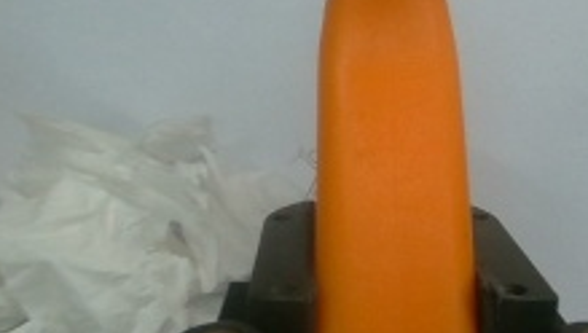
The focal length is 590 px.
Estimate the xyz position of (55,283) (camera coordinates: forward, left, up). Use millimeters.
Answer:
(153, 62, -31)

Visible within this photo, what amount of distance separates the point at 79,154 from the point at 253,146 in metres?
0.07

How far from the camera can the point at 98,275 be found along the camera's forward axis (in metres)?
0.15

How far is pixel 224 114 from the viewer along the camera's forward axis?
0.753ft

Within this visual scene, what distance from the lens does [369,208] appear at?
0.09 metres

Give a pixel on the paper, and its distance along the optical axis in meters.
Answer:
[9, 299], 0.160 meters

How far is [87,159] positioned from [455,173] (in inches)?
4.75

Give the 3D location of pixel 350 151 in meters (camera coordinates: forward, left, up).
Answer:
(0.089, -0.009, 0.002)

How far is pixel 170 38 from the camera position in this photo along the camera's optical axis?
0.25 meters

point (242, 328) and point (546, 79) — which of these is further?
point (546, 79)

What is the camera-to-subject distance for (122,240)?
6.51 inches

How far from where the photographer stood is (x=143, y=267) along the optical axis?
16.3 cm

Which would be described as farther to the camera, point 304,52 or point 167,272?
point 304,52

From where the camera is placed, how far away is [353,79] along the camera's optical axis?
0.311 feet

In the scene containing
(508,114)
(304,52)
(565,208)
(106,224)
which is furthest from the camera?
(304,52)

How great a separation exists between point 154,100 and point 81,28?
0.05 meters

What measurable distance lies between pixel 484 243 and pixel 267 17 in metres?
0.19

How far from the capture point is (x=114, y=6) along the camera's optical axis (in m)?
0.26
